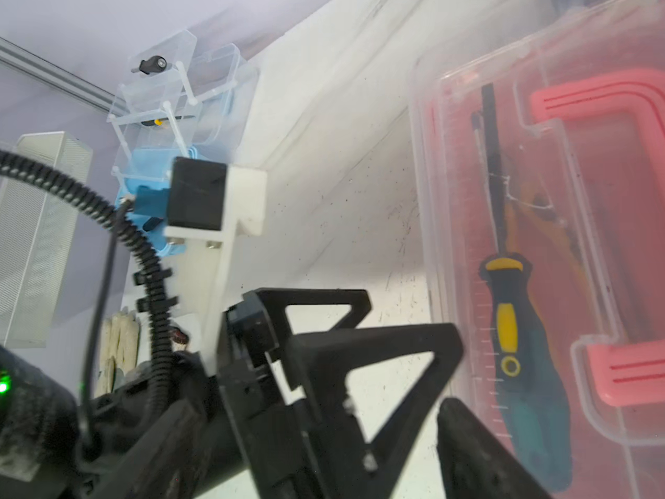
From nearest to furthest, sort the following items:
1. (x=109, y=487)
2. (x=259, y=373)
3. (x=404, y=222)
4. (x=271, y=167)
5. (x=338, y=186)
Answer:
(x=109, y=487), (x=259, y=373), (x=404, y=222), (x=338, y=186), (x=271, y=167)

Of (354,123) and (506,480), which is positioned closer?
(506,480)

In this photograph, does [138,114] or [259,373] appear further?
[138,114]

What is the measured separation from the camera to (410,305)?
333 millimetres

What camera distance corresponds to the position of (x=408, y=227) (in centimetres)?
35.0

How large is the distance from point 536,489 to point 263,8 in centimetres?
62.8

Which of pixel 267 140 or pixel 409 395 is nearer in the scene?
pixel 409 395

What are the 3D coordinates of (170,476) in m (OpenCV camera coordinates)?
(-0.038, 0.049, 0.084)

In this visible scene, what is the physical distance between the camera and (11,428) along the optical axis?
0.378 feet

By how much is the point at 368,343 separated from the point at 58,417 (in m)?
0.127

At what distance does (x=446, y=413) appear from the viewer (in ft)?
0.314

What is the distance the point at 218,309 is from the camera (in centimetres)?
17.0

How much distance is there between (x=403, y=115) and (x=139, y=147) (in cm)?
50.7

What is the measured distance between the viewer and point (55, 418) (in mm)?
135

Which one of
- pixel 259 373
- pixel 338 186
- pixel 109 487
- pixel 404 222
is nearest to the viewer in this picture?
pixel 109 487

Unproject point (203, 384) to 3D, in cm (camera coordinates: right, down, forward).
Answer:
(-6.1, 5.9, 16.9)

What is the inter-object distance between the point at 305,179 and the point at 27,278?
1.544 feet

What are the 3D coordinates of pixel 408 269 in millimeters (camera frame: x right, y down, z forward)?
(71, 16, 341)

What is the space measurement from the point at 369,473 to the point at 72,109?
85.3cm

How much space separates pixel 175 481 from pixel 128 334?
2.138 ft

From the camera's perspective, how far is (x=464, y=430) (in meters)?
0.086

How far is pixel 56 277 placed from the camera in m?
0.575

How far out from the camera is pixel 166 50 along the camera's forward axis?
51.1cm
